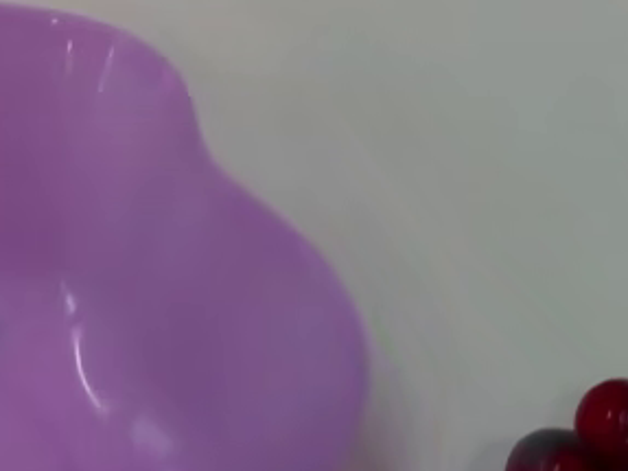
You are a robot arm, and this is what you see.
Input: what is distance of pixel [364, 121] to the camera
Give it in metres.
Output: 0.317 metres
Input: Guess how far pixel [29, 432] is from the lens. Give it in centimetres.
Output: 30.1 centimetres
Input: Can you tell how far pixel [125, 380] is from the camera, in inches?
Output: 11.8 inches
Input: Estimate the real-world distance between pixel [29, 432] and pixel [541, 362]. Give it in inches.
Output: 4.6 inches
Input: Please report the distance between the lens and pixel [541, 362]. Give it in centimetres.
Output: 28.8 centimetres
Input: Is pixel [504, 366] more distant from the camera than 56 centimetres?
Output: no
